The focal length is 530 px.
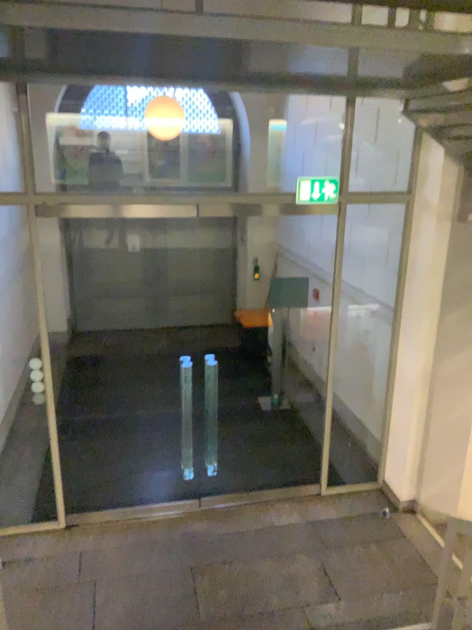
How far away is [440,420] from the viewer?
4801 mm

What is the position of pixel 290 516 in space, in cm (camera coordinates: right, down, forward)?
(52, 197, 497)

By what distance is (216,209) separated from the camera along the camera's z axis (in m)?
4.48

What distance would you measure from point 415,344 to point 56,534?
11.9 feet

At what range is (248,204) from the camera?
14.9 ft

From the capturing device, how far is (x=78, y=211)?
165 inches

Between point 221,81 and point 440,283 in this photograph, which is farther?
point 440,283

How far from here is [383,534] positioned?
15.6ft

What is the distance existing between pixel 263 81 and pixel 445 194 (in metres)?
2.02

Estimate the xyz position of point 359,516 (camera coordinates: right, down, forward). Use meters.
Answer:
(1.17, 1.97, 4.98)

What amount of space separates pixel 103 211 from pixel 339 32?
2442 mm

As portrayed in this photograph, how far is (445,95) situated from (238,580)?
12.7 feet

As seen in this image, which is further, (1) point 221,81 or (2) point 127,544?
(2) point 127,544

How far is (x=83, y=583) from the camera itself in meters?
4.19

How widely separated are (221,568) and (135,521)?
3.17 feet

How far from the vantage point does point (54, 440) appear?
459cm

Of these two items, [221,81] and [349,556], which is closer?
[221,81]

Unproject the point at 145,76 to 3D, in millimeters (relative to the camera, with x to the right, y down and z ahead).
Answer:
(-505, -1299, 2957)

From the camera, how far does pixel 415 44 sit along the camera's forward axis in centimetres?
243

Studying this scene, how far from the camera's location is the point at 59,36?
7.61 feet

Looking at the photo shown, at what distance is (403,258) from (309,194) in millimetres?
1040
